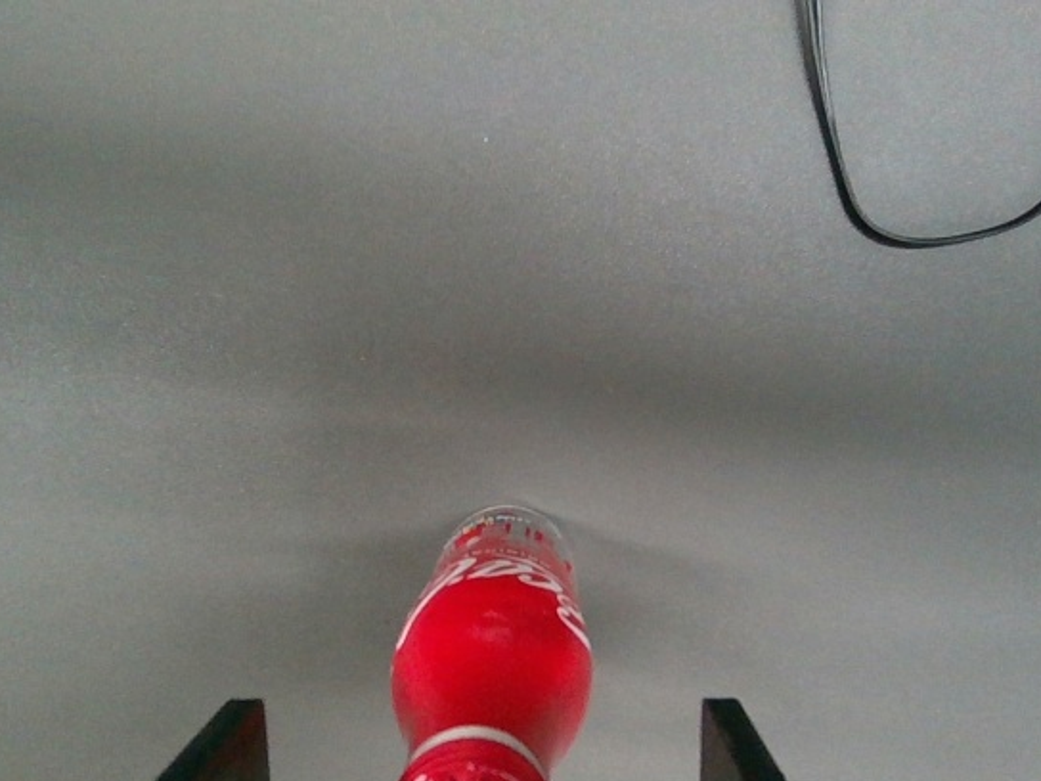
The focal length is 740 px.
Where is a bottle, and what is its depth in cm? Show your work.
Location: (488, 678)
Edge pixels: (394, 709), (582, 718)
Size in pixels = sqrt((582 - 394)^2 + (718 - 709)^2) = 188 px
Actual size: about 4.3 cm
Depth = focal length * actual size / size in pixels = 740 * 4.3 / 188 = 16.9 cm
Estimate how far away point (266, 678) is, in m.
0.305
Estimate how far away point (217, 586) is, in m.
0.301
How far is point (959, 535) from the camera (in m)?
0.297
